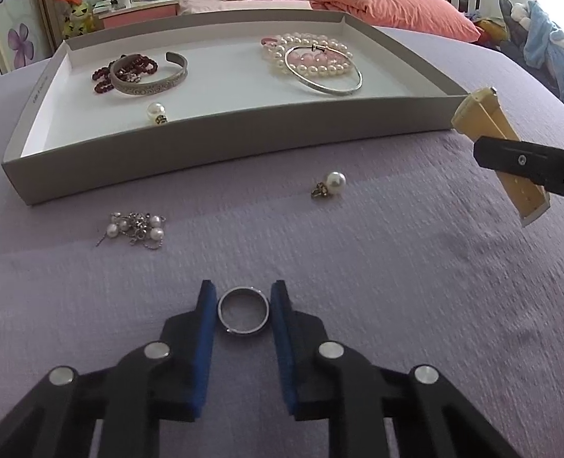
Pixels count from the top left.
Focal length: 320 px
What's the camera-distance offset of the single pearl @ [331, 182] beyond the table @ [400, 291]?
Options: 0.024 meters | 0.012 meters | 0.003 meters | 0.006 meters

0.024 meters

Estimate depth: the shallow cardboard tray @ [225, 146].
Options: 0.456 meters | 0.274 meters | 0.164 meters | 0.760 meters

0.164 meters

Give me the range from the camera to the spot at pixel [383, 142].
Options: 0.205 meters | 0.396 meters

0.205 meters

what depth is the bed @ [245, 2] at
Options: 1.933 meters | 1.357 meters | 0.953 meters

1.357 meters

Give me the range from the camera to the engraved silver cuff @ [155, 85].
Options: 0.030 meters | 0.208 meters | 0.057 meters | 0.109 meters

0.208 meters

